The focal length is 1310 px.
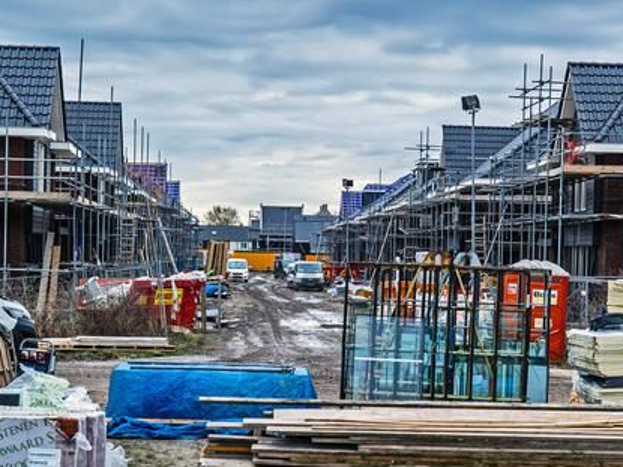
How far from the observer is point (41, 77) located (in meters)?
36.5

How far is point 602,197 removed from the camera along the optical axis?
33.3 m

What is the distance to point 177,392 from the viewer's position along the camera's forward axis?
653 inches

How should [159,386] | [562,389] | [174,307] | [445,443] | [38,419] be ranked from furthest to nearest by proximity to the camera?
[174,307] → [562,389] → [159,386] → [445,443] → [38,419]

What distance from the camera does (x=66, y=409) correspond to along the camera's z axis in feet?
32.6

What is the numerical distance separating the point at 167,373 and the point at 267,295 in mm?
46538

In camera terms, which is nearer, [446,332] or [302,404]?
[302,404]

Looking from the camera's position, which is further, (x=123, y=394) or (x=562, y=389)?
(x=562, y=389)

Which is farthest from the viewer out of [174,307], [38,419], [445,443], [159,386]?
[174,307]

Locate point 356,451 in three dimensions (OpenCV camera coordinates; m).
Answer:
(0.40, 1.91, 11.47)

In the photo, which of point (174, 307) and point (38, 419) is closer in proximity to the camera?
point (38, 419)

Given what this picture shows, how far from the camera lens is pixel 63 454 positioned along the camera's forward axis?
9.06 metres

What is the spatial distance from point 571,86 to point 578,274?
5081 mm

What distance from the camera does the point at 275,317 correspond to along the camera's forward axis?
44.1 metres

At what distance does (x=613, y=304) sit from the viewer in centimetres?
2615

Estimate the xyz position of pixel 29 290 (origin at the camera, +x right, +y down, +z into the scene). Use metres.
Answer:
(-6.94, 1.40, 32.14)

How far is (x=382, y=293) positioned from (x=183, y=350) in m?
10.6

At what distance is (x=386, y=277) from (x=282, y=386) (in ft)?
14.4

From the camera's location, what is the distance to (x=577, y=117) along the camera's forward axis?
34.3 metres

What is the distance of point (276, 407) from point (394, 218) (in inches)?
1756

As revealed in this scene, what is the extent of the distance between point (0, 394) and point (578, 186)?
2721 cm

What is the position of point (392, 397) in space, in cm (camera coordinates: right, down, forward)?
(106, 214, 1708)

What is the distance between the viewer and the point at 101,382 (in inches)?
877
